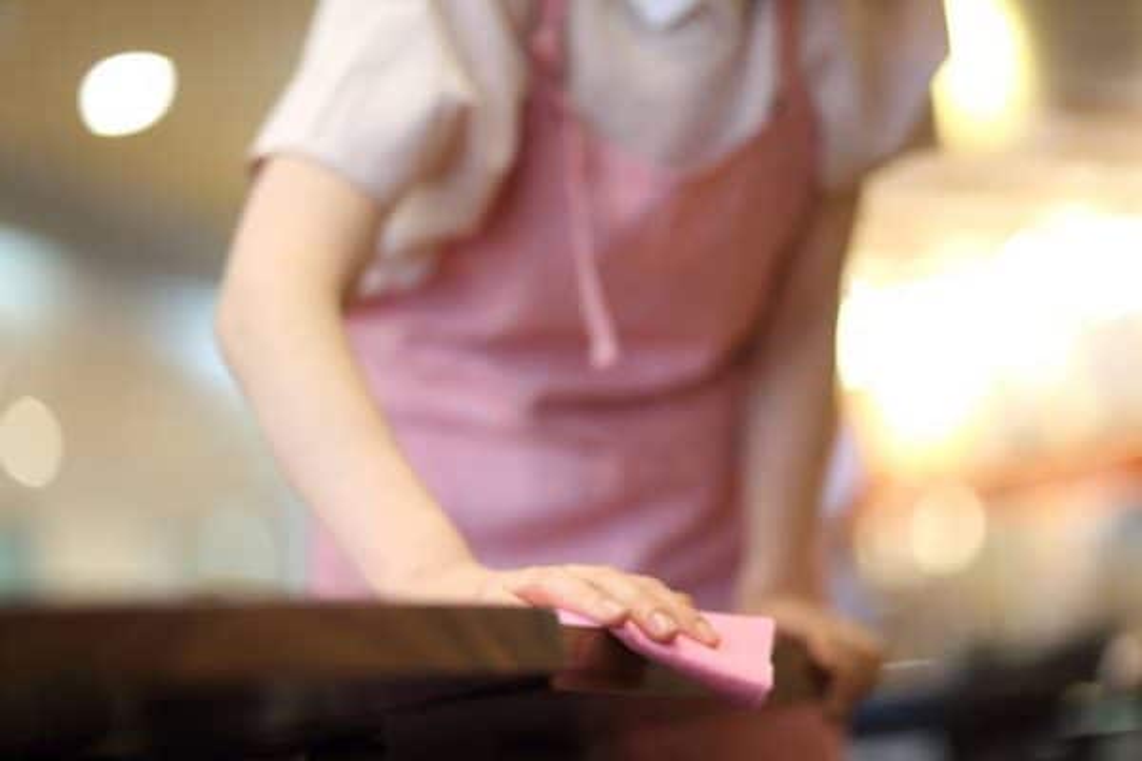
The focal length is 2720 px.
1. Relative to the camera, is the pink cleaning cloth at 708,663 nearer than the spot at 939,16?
yes
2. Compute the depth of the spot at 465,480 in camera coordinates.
2.30 m
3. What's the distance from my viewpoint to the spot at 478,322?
2.28 m
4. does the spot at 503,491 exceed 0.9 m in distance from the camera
yes
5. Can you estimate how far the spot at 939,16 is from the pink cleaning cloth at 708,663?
0.94 m
